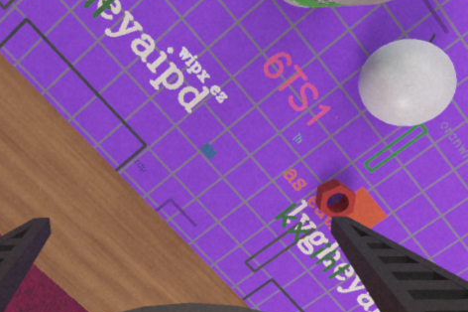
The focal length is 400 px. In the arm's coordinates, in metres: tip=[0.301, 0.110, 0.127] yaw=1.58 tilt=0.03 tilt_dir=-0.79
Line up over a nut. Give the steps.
Nut: at (339, 207)
Where the gripper would land: (194, 128)
Offset right in the picture ≈ 0.087 m
Offset up in the picture ≈ -0.047 m
Picture right, in the arm's axes = (cos(yaw), sin(yaw)) = (cos(1.58), sin(1.58)) = (-0.009, 1.000)
Picture up, in the arm's axes = (-sin(yaw), cos(yaw)) = (-1.000, -0.009)
Move = offset right · picture right + offset up · picture up = 0.087 · (-0.009, 1.000) + (-0.047) · (-1.000, -0.009) = (0.046, 0.087) m
Goal = tip + move = (0.301, 0.110) + (0.046, 0.087) = (0.347, 0.197) m
Distance to move = √(0.046² + 0.087²) = 0.098 m
Already lined up (within 0.02 m)? 0.098 ≥ 0.02, so no
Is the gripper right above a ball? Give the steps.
Ball: at (407, 82)
Where the gripper would land: (194, 128)
Offset right in the picture ≈ 0.096 m
Offset up in the picture ≈ 0.033 m
Picture right, in the arm's axes = (cos(yaw), sin(yaw)) = (cos(1.58), sin(1.58)) = (-0.009, 1.000)
Picture up, in the arm's axes = (-sin(yaw), cos(yaw)) = (-1.000, -0.009)
Move = offset right · picture right + offset up · picture up = 0.096 · (-0.009, 1.000) + 0.033 · (-1.000, -0.009) = (-0.034, 0.096) m
Goal = tip + move = (0.301, 0.110) + (-0.034, 0.096) = (0.267, 0.206) m
Distance to move = √((-0.034)² + 0.096²) = 0.102 m
Lined up (within 0.02 m)? 0.102 ≥ 0.02, so no
